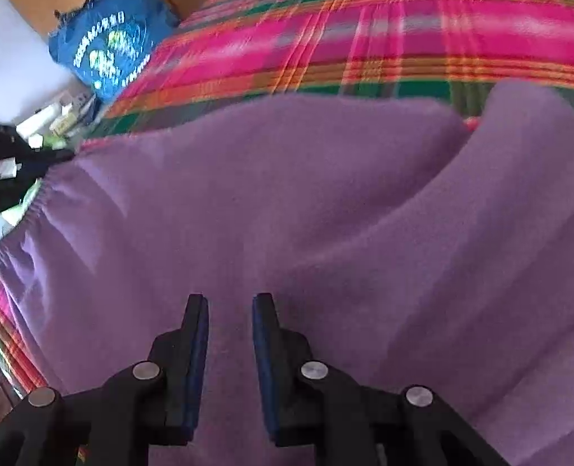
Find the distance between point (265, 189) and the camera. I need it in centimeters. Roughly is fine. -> about 16 cm
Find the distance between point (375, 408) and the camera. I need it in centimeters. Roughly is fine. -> about 7 cm
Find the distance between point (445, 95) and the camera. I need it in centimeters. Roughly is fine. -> about 18 cm
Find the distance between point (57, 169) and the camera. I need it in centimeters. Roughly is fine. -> about 26 cm
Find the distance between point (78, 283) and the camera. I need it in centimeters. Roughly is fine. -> about 19 cm
